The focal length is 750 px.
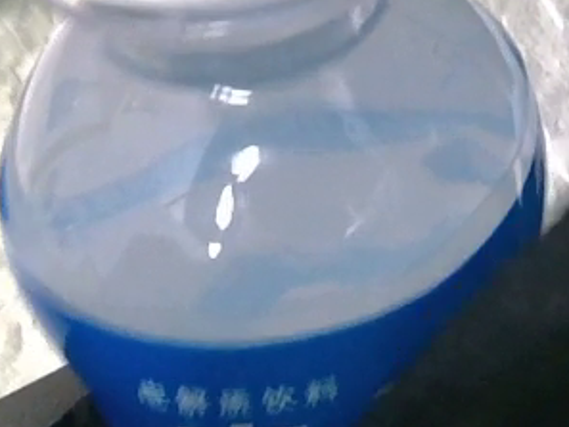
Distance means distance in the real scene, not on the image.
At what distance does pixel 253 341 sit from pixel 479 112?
3.1 cm

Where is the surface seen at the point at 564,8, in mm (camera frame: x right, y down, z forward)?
(137, -101, 357)

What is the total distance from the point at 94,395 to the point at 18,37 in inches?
11.17

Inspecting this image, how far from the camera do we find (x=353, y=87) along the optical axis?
2.60 inches

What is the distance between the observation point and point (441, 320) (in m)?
0.068

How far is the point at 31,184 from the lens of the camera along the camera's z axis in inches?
2.97

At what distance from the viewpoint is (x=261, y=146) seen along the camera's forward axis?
0.213 feet

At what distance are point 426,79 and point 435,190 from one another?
0.035ft

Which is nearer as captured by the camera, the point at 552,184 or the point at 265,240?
the point at 265,240

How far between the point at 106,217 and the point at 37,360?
23.4 cm

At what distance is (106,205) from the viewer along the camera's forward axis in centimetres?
7.0

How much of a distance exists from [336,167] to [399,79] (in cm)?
1.0

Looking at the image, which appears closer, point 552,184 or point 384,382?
point 384,382

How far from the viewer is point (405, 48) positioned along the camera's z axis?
0.225 feet

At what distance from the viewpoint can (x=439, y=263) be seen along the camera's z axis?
65mm

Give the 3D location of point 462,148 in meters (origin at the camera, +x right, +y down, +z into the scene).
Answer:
(0.017, -0.006, 0.069)

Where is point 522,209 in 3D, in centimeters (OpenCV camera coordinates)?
(2.3, 0.0, 7.1)

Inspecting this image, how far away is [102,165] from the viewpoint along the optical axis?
7.0cm

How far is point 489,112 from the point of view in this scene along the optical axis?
2.83 inches

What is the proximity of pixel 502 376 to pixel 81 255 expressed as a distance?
39 mm

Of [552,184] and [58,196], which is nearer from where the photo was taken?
[58,196]
